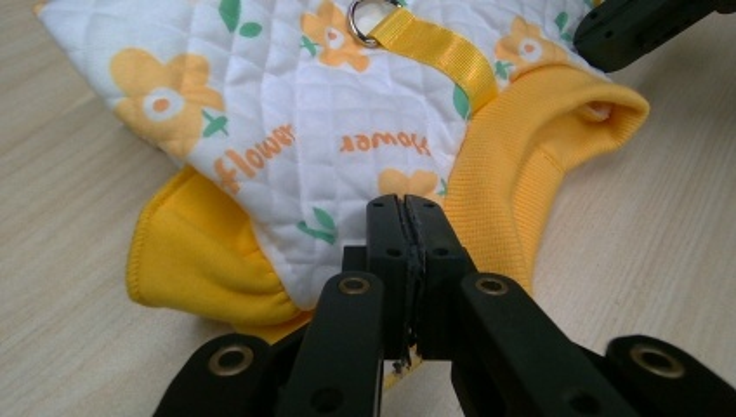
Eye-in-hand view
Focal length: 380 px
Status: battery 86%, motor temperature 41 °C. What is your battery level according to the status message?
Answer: 86%
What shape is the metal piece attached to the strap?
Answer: It is a ring, roughly D-shaped or round.
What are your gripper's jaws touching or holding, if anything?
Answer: They appear to be at the edge of a quilted garment with a printed pattern, but it's hard to tell whether they are gripping it.
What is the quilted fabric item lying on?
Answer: It is lying on a pale surface with a wood-like grain.
Figure out the depth difference between the yellow strap at <440, 47> and the closer point <141, 94>
Answer: 1.5 inches.
